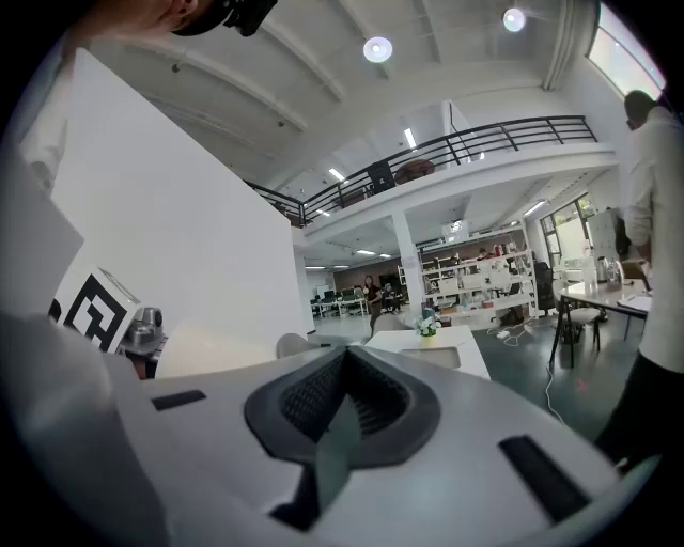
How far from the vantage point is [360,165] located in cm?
601.1

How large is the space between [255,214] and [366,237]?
3.970 metres

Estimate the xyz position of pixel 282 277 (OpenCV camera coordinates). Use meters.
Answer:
(-0.668, 0.086, 1.593)

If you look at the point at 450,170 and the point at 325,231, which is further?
the point at 325,231

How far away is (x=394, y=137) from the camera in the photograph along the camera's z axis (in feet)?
15.111

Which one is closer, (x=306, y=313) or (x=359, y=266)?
(x=306, y=313)

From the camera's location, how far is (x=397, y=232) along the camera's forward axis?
2910mm

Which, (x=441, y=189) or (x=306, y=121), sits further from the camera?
(x=306, y=121)

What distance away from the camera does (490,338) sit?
5.966 ft

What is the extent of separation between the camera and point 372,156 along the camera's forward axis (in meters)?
5.554

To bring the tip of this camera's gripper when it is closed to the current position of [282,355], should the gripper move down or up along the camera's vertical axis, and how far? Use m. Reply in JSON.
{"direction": "down", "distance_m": 0.721}

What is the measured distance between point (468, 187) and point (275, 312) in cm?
334.6

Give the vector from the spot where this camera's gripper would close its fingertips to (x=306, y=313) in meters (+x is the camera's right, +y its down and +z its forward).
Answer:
(-1.366, 1.434, 5.059)

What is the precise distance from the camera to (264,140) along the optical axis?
4.074 m

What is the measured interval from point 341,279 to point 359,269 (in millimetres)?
996

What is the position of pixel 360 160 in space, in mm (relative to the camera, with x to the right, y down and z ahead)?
(531, -4363, 5782)

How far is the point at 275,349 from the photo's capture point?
1.301 meters

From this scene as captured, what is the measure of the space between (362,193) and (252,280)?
3100mm

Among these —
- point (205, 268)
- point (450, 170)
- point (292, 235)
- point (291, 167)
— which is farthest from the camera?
point (291, 167)

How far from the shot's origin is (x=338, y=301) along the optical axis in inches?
264.75

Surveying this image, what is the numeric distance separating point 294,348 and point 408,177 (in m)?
3.714

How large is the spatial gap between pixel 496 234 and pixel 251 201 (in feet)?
11.352

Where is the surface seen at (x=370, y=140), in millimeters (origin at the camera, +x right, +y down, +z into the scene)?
(811, -4580, 4827)

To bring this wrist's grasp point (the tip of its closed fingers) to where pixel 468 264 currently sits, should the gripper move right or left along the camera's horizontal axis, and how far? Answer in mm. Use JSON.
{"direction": "right", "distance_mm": 2010}

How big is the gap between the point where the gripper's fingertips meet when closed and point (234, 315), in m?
1.314

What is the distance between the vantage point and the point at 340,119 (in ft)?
11.704

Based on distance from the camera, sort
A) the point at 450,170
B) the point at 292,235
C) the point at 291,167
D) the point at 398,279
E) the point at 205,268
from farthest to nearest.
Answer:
the point at 398,279 → the point at 291,167 → the point at 292,235 → the point at 450,170 → the point at 205,268
